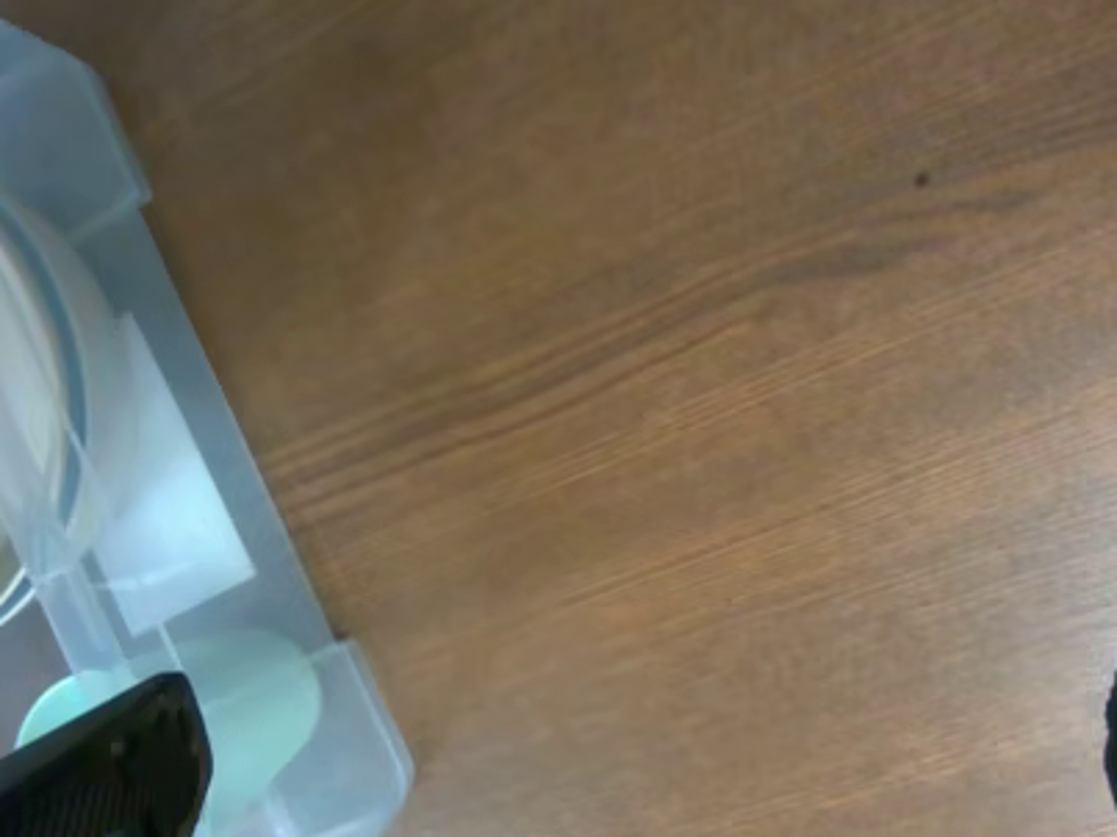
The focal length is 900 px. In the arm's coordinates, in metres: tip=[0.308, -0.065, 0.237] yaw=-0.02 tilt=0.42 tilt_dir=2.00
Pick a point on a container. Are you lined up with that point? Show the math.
Container: at (37, 358)
Going straight down, the gripper lands at: (763, 452)
Gap right in the picture ~ -0.229 m
Gap up in the picture ~ 0.033 m
Picture right, in the arm's axes = (cos(yaw), sin(yaw)) = (cos(-0.02), sin(-0.02)) = (1.000, -0.020)
Picture up, in the arm's axes = (-sin(yaw), cos(yaw)) = (0.020, 1.000)
Move = gap right * picture right + gap up * picture up = -0.229 * (1.000, -0.020) + 0.033 * (0.020, 1.000) = (-0.228, 0.038) m
New position = tip + move = (0.308, -0.065) + (-0.228, 0.038) = (0.080, -0.027) m
Length of the move = sqrt((-0.228)**2 + 0.038**2) = 0.231 m
Lined up (within 0.02 m)? 0.231 >= 0.02, so no
